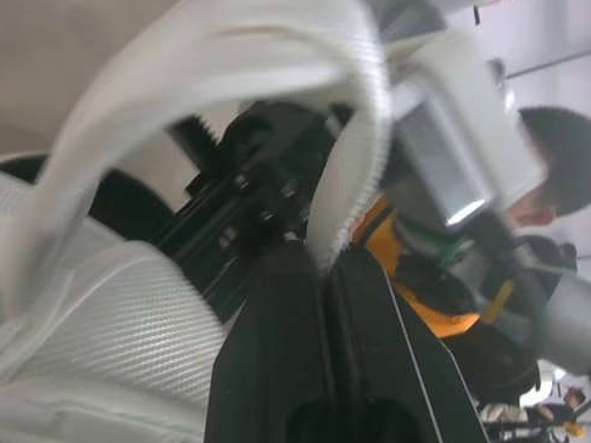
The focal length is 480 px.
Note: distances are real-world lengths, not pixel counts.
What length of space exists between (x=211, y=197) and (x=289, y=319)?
97 millimetres

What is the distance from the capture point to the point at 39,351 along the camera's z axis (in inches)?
3.37

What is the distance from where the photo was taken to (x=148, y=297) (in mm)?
109

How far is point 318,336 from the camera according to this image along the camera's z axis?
0.064 metres

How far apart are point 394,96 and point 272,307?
0.212 ft

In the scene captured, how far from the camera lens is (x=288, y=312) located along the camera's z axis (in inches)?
2.65

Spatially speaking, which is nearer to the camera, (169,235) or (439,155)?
(439,155)

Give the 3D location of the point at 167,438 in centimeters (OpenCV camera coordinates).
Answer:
(-2.6, 4.5, 9.6)

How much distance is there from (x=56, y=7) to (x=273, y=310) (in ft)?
0.582

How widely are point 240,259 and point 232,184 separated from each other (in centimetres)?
2.5

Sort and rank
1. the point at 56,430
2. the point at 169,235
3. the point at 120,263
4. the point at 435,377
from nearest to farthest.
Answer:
1. the point at 435,377
2. the point at 56,430
3. the point at 120,263
4. the point at 169,235

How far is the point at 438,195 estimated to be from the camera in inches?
4.74

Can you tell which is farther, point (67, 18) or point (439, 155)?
point (67, 18)

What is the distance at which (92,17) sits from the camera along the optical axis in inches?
7.97

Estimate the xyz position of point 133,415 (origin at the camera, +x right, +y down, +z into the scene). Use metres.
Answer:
(-0.032, 0.039, 0.092)

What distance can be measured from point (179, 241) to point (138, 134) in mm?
88

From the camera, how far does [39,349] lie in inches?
3.37

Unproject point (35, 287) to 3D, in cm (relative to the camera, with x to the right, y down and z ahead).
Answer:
(-4.7, 1.2, 8.3)

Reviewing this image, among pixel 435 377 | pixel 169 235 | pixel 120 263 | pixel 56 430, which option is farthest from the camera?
pixel 169 235

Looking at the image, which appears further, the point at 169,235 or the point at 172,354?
the point at 169,235

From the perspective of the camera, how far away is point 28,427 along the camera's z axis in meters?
0.077

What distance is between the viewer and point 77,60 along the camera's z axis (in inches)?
7.39

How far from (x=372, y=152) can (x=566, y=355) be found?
0.346 meters
